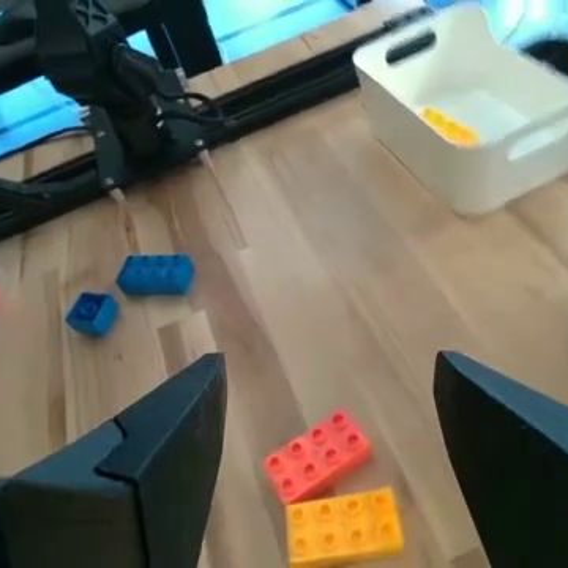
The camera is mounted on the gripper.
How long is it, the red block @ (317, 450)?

It's 0.064 m long.

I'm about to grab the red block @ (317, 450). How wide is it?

Approximately 0.037 m.

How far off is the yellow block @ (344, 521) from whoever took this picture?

0.290 m or so.

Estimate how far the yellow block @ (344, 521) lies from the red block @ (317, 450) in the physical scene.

approx 0.045 m

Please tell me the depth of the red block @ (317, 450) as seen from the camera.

About 0.320 m.

